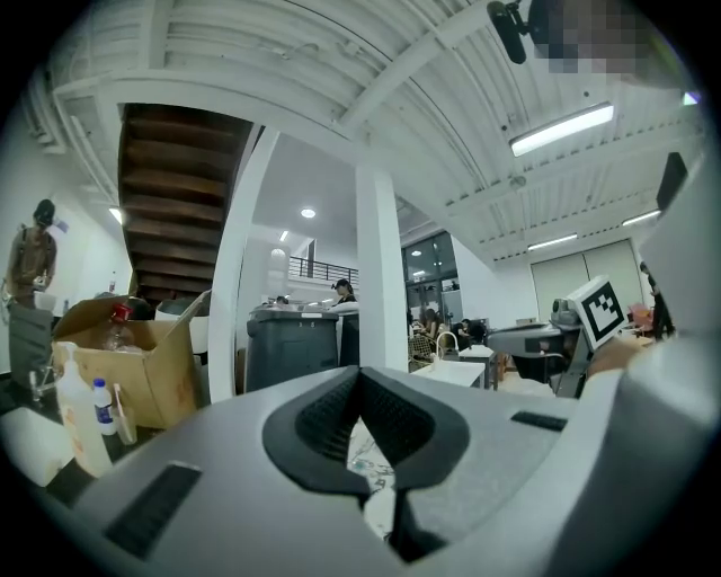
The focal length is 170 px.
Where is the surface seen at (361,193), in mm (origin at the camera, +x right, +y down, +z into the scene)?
(14, -772, 1330)

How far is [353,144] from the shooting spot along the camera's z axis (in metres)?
1.210

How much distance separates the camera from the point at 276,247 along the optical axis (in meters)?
1.985

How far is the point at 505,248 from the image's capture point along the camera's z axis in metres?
3.822

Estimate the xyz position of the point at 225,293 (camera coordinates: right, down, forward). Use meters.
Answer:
(-0.636, 0.043, 0.687)

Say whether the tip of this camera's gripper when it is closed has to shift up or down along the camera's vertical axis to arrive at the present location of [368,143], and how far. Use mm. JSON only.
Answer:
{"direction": "up", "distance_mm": 1387}

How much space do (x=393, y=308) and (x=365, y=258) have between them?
39.8 centimetres

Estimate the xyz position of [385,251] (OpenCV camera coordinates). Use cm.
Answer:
(17.3, -21.4, 108.9)

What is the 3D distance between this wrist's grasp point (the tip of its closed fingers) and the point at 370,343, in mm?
979

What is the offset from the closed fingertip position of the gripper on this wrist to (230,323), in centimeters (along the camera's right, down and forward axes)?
(-61.7, 13.4, 56.8)

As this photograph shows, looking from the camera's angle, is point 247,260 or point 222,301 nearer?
point 222,301

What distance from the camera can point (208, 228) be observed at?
4.844 feet

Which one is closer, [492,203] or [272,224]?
[492,203]

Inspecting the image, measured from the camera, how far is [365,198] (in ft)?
4.139

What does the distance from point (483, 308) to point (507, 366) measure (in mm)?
2510

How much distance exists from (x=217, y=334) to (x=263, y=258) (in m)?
1.428

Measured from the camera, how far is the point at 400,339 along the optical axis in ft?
3.334

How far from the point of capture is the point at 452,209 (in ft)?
7.542

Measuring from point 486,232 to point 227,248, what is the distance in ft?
14.039

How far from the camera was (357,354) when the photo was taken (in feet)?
4.350

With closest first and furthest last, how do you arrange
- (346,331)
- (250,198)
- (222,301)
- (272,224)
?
(222,301) < (250,198) < (346,331) < (272,224)

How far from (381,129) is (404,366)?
2011 millimetres

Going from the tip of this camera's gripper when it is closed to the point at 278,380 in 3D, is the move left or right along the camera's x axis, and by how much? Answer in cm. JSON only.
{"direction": "left", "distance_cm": 45.4}

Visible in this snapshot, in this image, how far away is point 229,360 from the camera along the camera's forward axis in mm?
637

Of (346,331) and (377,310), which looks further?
(346,331)

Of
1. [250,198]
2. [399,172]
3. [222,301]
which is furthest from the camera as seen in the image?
[399,172]

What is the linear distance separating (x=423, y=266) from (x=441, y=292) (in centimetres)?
127.4
